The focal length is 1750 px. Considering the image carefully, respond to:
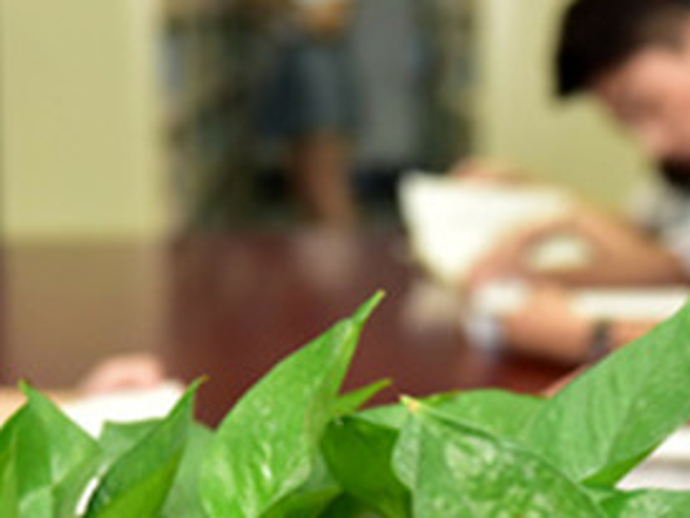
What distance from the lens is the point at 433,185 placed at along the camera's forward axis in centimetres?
281

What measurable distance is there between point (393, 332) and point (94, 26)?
2740 mm

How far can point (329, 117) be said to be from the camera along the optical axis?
23.1 ft

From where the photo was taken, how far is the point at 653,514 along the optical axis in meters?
0.43

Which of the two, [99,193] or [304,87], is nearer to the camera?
[99,193]

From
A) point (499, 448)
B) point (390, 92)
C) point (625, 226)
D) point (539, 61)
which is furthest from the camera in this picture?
point (390, 92)

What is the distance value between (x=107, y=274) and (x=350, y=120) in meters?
4.65

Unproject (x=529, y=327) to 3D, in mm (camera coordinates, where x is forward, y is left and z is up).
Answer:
(1907, -201, -75)

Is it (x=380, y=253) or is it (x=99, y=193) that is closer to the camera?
(x=380, y=253)

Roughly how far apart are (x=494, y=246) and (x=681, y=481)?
125 centimetres

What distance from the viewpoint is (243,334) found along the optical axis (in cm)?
201

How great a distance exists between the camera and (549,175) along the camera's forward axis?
4.64 meters

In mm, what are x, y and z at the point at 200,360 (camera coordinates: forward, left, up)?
(1851, 153, -107)

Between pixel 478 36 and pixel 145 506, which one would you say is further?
pixel 478 36

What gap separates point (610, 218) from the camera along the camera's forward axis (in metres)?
2.87

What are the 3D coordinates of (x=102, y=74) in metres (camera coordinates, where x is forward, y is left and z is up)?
(4.64, 0.64, 0.48)

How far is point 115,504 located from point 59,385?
1.31 meters

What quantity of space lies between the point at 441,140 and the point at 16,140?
369 cm

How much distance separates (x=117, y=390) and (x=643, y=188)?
2.95 meters

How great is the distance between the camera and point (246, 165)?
9377mm

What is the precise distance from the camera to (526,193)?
2.94 metres

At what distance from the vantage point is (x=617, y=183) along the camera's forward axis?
461 cm

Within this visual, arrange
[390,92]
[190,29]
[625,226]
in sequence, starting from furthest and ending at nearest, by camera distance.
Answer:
1. [390,92]
2. [190,29]
3. [625,226]
